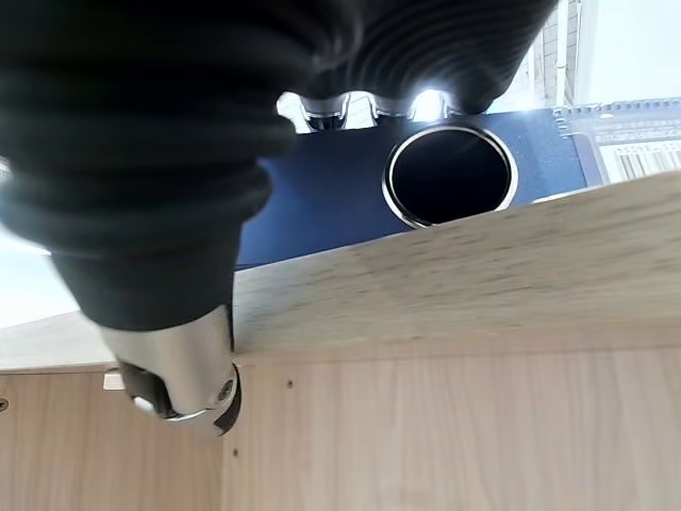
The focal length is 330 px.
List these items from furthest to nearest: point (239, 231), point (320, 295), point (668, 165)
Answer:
point (668, 165)
point (320, 295)
point (239, 231)

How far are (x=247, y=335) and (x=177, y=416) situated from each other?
26 millimetres

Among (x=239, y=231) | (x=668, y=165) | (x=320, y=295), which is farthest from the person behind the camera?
(x=668, y=165)

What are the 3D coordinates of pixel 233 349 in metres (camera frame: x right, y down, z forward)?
(-0.025, 0.021, 0.090)

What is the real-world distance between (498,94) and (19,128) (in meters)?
0.10

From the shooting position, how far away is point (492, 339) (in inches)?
2.82

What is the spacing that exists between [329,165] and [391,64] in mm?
48

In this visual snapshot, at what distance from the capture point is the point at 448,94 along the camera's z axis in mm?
91

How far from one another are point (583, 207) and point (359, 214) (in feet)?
0.21

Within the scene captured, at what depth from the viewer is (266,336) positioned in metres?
0.09

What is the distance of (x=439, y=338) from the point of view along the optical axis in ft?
0.24

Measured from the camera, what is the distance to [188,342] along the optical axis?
72 mm

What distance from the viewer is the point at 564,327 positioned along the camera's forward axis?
66 millimetres

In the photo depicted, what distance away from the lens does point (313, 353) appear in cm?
8.5

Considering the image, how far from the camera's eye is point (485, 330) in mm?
71

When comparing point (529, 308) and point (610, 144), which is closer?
point (529, 308)

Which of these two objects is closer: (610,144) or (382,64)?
(382,64)

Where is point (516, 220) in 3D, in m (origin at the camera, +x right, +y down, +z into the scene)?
(0.043, -0.011, 0.076)

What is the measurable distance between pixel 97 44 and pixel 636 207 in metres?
0.09

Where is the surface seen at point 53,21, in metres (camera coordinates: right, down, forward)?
(-0.031, -0.029, 0.038)

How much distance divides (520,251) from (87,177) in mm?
79

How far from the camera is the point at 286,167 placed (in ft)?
0.41
